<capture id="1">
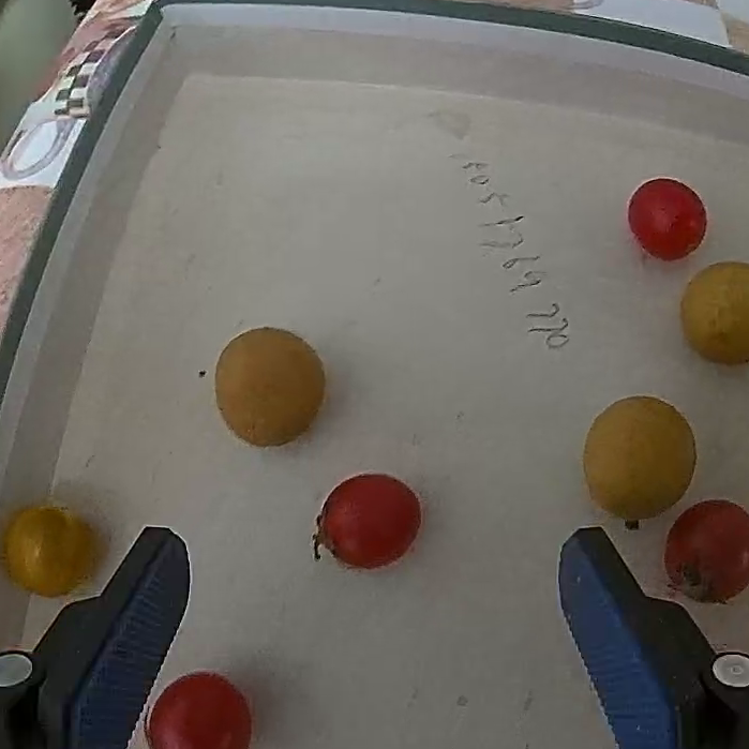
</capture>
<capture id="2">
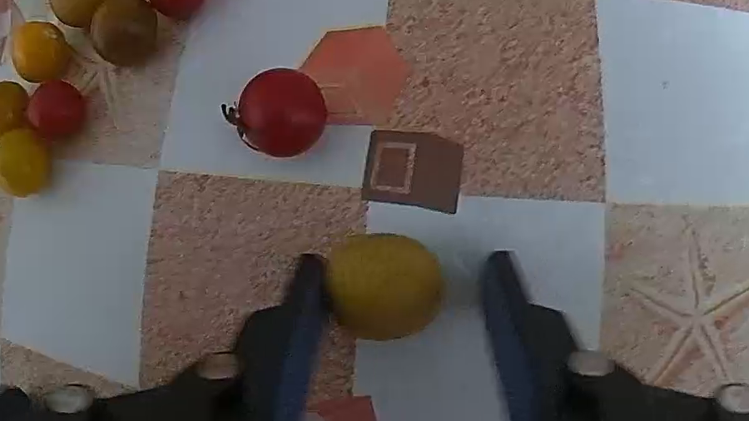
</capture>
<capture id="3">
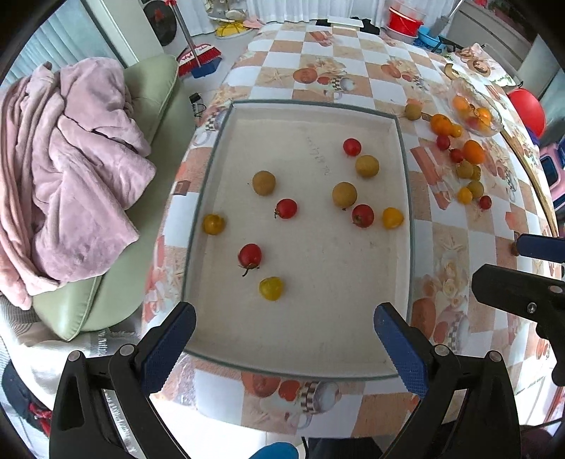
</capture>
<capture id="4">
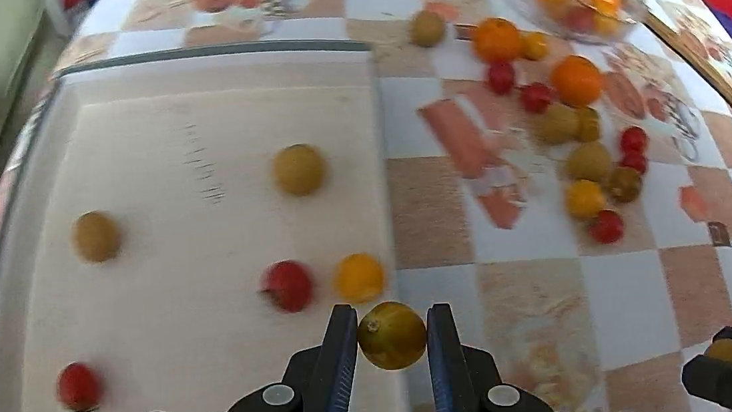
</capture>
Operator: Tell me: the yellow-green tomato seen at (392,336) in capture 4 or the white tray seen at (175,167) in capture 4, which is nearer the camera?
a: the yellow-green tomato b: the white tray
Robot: a: the yellow-green tomato
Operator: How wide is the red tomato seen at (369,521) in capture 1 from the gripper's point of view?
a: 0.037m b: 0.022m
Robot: b: 0.022m
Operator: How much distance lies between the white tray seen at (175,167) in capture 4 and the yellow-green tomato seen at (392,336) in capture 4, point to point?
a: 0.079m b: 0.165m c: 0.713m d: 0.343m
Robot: b: 0.165m
